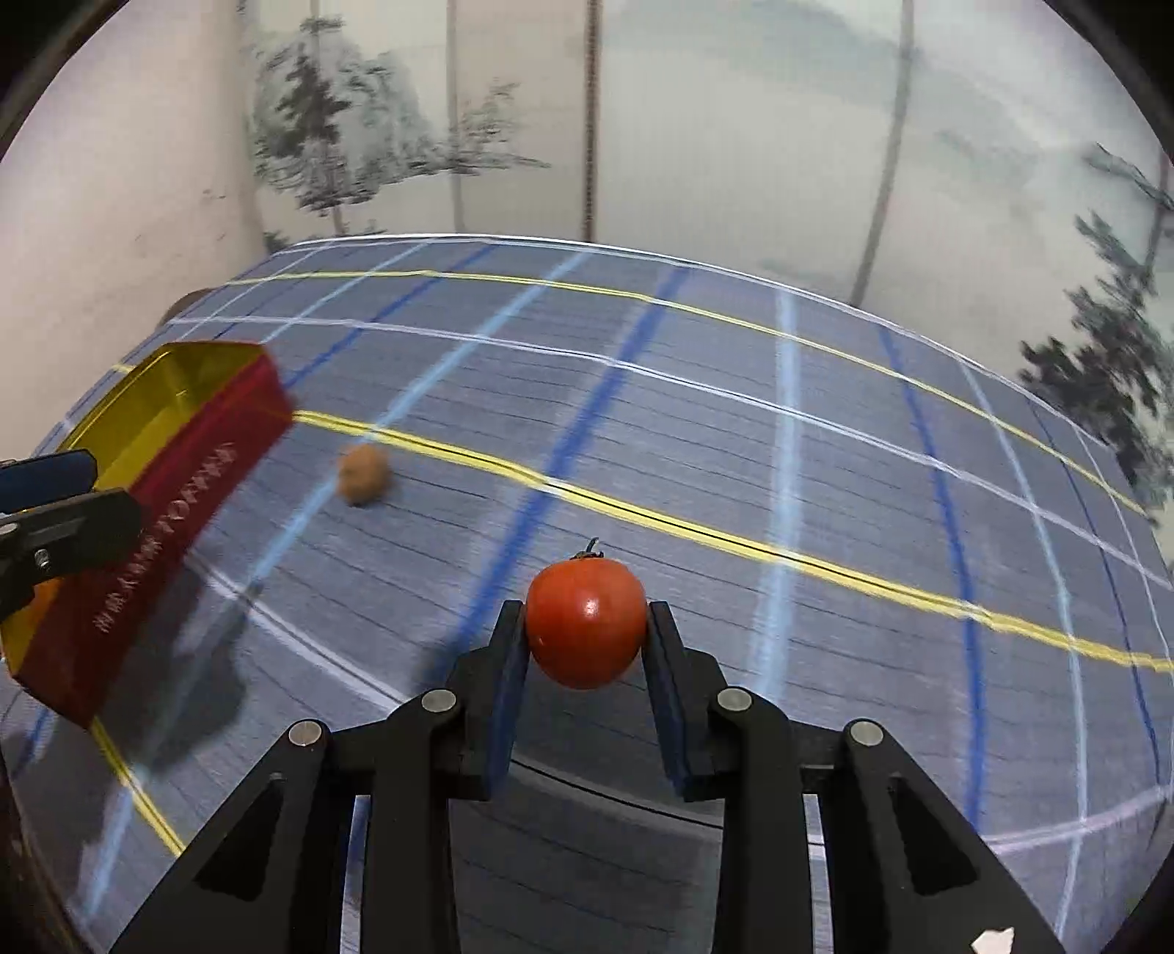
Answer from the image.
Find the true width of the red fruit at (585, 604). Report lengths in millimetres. 31mm
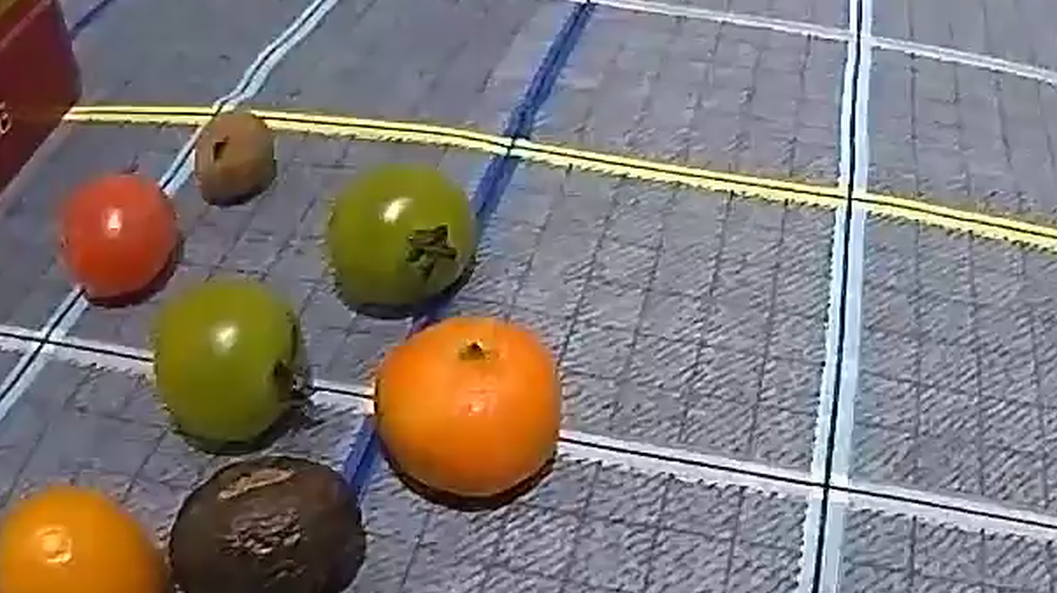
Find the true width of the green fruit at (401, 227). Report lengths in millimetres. 37mm
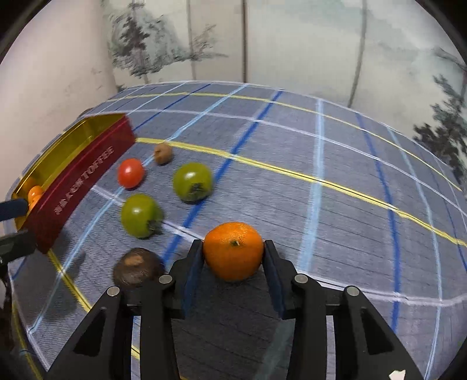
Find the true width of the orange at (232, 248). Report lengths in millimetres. 36mm
